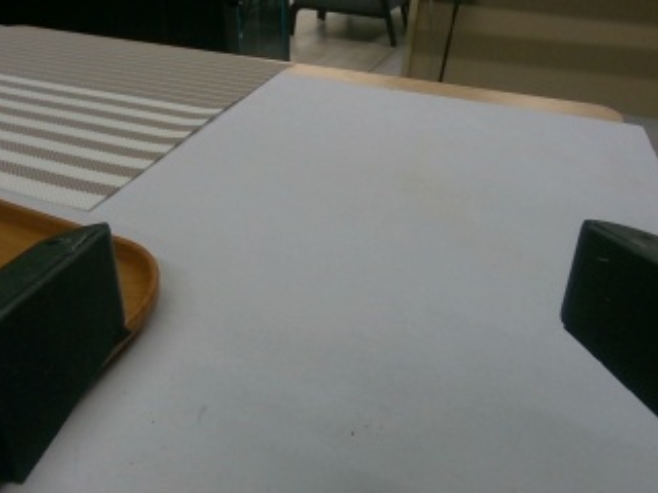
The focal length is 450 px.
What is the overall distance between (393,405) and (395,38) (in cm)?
355.0

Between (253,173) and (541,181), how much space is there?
178 millimetres

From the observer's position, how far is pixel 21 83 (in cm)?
38.7

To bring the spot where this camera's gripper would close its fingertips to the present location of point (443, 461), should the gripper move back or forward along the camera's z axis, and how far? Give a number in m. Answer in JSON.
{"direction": "forward", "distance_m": 0.025}

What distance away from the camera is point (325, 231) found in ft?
0.758

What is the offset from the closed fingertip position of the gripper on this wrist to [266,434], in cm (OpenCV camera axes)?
(-2.4, 5.4, 3.0)

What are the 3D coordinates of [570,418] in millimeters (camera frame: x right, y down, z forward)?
(80, 57, 152)

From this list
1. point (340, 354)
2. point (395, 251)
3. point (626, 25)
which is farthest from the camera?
point (626, 25)

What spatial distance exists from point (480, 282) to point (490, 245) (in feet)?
0.101

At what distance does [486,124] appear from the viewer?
350 mm

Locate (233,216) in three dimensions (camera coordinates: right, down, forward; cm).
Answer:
(-5.1, -1.6, 23.8)

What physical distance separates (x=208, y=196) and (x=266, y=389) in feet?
0.438

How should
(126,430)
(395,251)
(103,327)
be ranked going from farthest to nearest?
(395,251)
(126,430)
(103,327)

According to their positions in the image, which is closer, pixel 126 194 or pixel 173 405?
pixel 173 405

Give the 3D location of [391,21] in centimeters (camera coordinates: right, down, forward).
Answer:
(42.6, -154.2, 306.7)

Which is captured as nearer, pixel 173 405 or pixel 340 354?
pixel 173 405

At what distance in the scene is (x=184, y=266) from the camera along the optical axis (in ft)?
0.674

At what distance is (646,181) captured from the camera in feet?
0.937

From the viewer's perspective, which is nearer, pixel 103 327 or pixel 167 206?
pixel 103 327

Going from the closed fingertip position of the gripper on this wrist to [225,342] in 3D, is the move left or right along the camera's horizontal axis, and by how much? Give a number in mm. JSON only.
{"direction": "left", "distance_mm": 44}

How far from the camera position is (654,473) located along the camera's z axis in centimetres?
13.8

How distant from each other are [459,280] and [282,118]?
0.203 metres

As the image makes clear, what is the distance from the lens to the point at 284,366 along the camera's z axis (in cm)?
16.3

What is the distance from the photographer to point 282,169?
11.03 inches

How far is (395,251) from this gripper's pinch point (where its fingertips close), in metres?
0.111

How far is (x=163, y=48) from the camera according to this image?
49.0 centimetres

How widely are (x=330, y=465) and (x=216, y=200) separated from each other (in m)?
0.161
